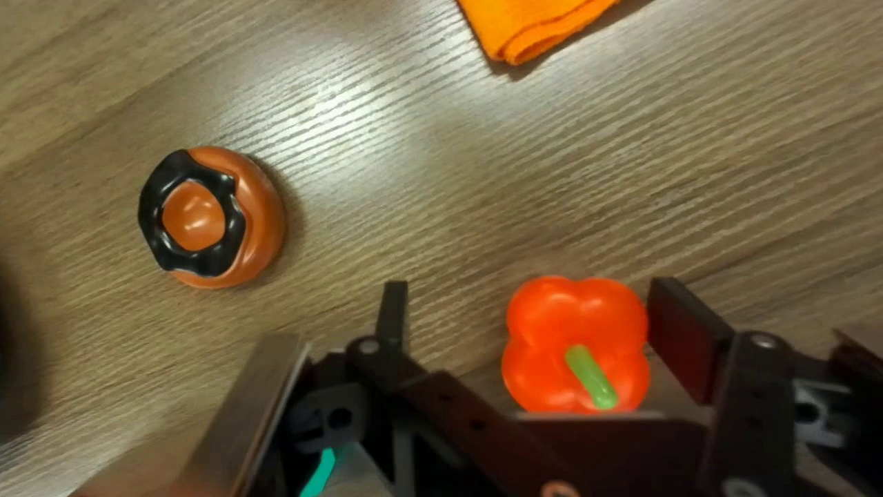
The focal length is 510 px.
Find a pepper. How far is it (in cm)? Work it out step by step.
Location: (572, 324)
Edges: (507, 342), (644, 347)
Span in the image = sqrt((644 - 507)**2 + (347 - 342)**2) = 137 px
Actual span ~ 4.6 cm
Depth = focal length * actual span / span in the image = 510 * 4.6 / 137 = 17.1 cm
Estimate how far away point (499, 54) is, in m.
0.197
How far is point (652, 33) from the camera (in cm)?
19.9
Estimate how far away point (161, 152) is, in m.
0.234
